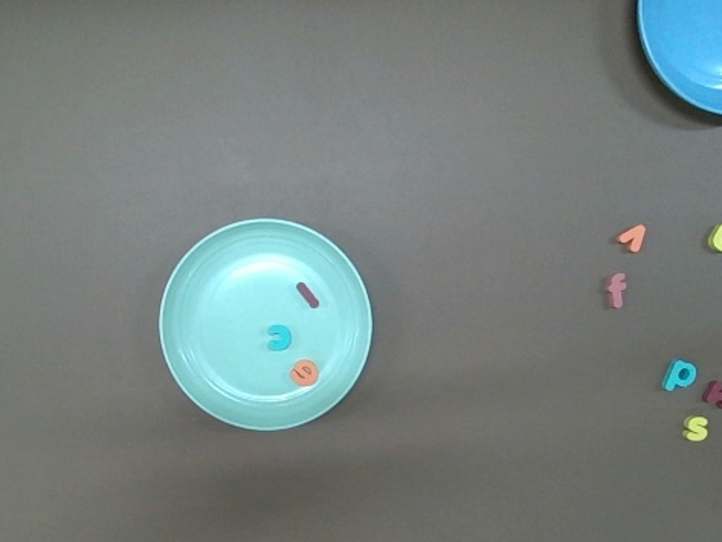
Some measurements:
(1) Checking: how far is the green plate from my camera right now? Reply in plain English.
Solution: In camera coordinates, the green plate has a depth of 568 mm.
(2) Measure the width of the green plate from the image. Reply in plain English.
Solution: The green plate is approximately 197 mm in width.
